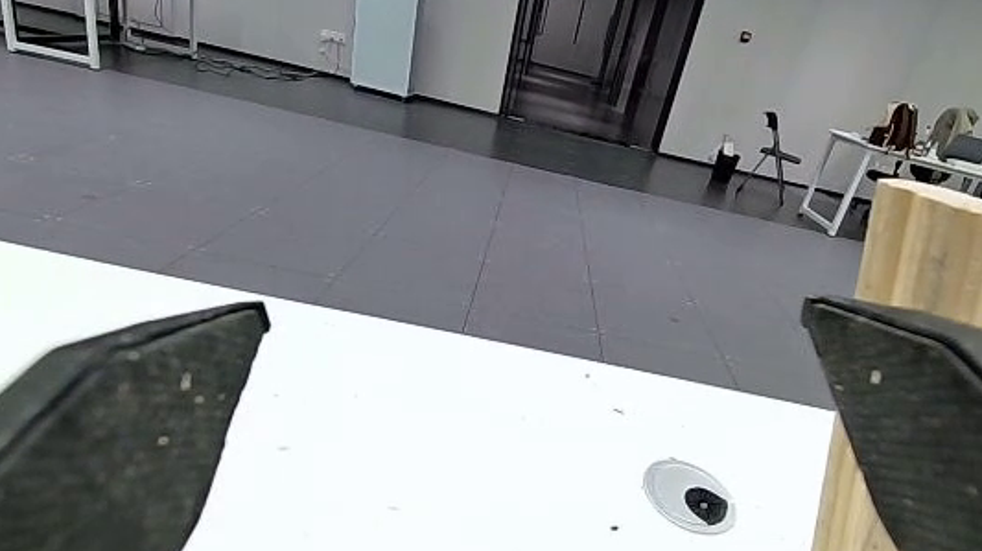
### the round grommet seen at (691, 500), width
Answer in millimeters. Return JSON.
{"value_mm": 62}

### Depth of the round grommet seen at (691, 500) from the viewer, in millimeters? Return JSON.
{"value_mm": 369}

